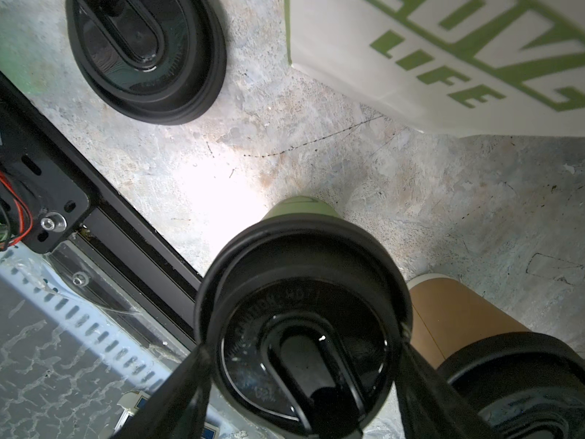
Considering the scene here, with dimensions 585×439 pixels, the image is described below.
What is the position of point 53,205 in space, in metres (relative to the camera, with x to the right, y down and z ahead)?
(-0.179, -0.010, 0.193)

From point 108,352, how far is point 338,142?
274 millimetres

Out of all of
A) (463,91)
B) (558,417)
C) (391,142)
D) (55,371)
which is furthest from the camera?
(55,371)

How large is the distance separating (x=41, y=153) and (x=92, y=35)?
92 mm

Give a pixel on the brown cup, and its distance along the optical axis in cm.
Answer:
[449, 315], 15.9 cm

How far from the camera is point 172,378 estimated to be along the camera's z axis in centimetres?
7.3

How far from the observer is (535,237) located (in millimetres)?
199

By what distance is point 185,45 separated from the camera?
0.480 feet

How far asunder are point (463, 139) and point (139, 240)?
0.27 metres

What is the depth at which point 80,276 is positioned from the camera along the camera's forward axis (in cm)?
21.5

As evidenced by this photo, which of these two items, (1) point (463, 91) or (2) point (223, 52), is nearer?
(1) point (463, 91)

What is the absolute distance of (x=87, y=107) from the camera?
7.23 inches

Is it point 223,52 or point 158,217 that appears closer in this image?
point 223,52

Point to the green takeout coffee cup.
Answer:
(296, 209)

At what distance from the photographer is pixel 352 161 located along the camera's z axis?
0.19 m

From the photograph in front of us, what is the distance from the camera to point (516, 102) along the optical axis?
0.08 meters

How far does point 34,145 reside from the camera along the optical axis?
18.1 centimetres

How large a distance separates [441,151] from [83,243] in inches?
11.63

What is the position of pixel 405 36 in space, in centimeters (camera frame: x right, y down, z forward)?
(3.3, -5.1, 7.1)
